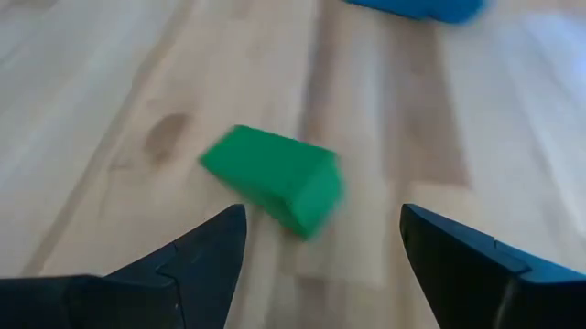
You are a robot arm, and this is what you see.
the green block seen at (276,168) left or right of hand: Left.
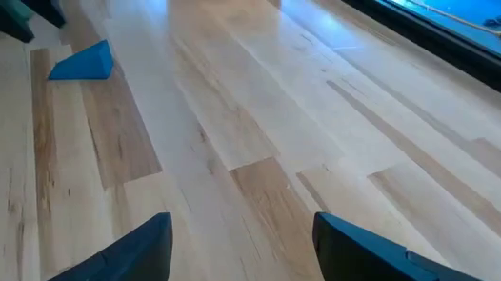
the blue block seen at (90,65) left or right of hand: Left.
